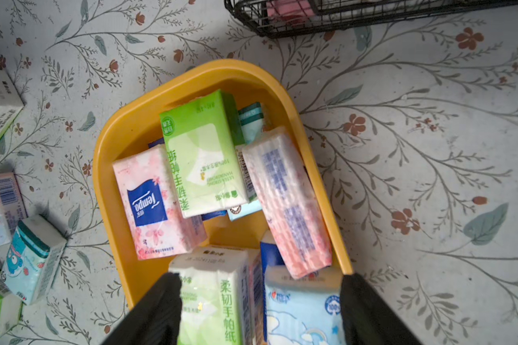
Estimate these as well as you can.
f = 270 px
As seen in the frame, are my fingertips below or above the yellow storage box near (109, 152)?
Below

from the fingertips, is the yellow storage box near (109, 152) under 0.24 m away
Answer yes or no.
Yes

